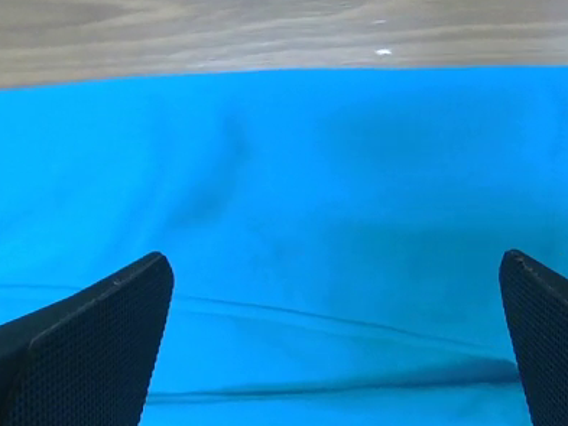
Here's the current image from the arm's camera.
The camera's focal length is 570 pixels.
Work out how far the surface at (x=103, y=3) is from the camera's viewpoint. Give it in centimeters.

24.9 centimetres

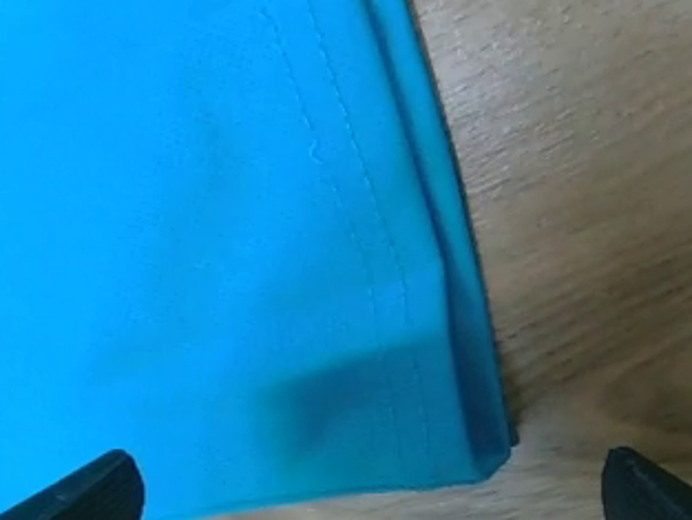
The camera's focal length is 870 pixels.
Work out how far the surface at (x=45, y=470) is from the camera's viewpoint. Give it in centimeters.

20.6 centimetres

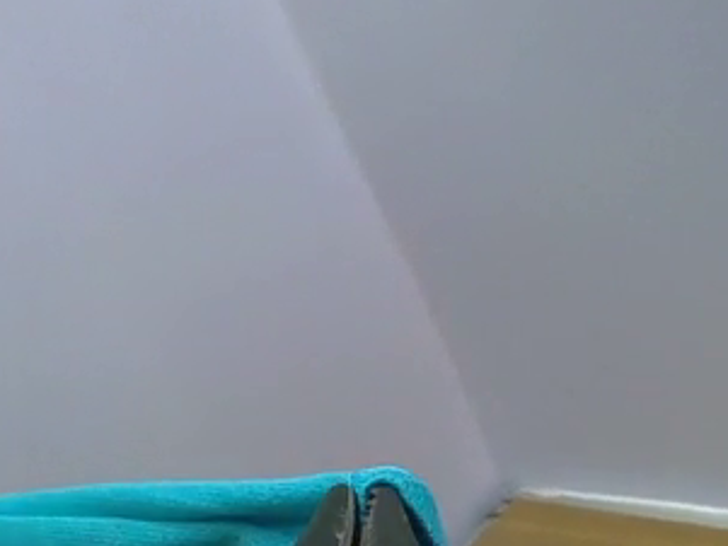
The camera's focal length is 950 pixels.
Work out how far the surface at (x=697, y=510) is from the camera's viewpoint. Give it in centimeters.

99.5 centimetres

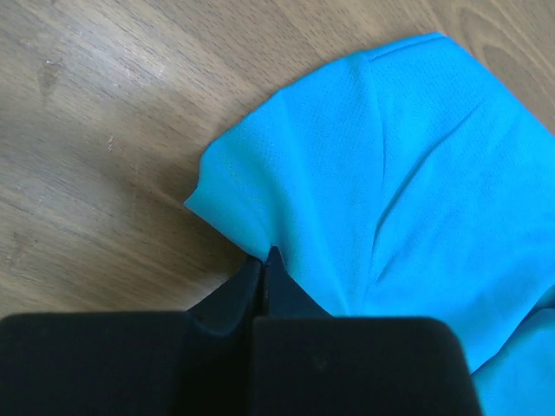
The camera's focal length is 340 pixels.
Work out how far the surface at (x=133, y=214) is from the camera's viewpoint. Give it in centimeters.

13.0 centimetres

